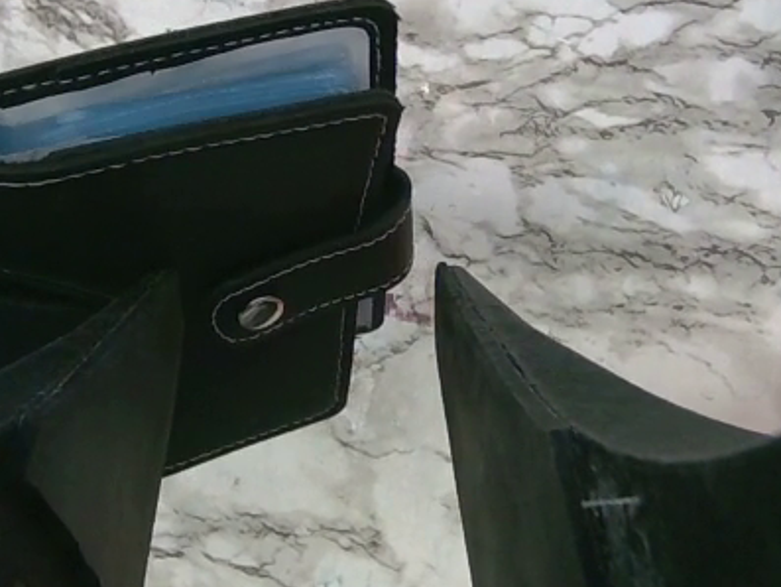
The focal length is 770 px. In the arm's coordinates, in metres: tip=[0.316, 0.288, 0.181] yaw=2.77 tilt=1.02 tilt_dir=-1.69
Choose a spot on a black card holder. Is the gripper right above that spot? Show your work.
Black card holder: pixel (276, 209)
Spot straight below the gripper: (306, 286)
Error right in the picture ≈ 0.001 m
Error up in the picture ≈ 0.014 m
Picture right, in the arm's axes = (cos(yaw), sin(yaw)) = (cos(2.77), sin(2.77)) = (-0.932, 0.363)
Picture up, in the arm's axes = (-sin(yaw), cos(yaw)) = (-0.363, -0.932)
Move = error right * picture right + error up * picture up = 0.001 * (-0.932, 0.363) + 0.014 * (-0.363, -0.932) = (-0.006, -0.013) m
Target = tip + move = (0.316, 0.288) + (-0.006, -0.013) = (0.310, 0.275) m
Distance to move = sqrt((-0.006)^2 + (-0.013)^2) = 0.014 m
Lined up (within 0.02 m)? 0.014 < 0.02, so yes
